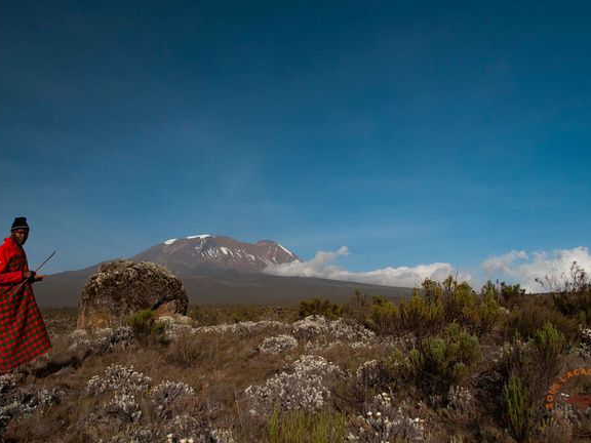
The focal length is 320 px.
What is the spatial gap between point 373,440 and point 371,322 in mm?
7512

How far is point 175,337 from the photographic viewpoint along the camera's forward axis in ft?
30.1

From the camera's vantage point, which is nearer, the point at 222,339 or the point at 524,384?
the point at 524,384

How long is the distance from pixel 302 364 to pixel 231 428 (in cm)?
292

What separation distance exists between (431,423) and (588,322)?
808 cm

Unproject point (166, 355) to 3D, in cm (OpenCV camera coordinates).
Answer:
(-293, 306, 724)

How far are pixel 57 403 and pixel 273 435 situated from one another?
138 inches

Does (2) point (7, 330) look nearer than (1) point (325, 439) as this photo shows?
No

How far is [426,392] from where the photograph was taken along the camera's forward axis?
465 centimetres

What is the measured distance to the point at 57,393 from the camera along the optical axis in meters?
4.83

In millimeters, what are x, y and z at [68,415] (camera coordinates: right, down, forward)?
(-3103, 2664, 4308)

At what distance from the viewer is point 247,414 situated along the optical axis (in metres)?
3.93

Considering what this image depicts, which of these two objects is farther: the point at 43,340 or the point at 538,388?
the point at 43,340

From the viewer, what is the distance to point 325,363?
21.0ft

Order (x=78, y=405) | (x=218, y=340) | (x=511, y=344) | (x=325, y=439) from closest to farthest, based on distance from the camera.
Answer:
(x=325, y=439)
(x=78, y=405)
(x=511, y=344)
(x=218, y=340)

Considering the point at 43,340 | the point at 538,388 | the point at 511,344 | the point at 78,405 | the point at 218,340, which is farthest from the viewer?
the point at 218,340

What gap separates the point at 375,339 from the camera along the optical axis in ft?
29.5

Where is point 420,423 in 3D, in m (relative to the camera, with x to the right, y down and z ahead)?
(1.50, 2.44, 3.92)

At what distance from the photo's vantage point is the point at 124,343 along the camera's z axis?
807cm

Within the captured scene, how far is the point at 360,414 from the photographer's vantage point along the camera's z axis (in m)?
4.20

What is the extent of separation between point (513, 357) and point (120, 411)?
5323 mm

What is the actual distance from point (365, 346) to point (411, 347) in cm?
295

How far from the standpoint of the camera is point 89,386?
5.23 m
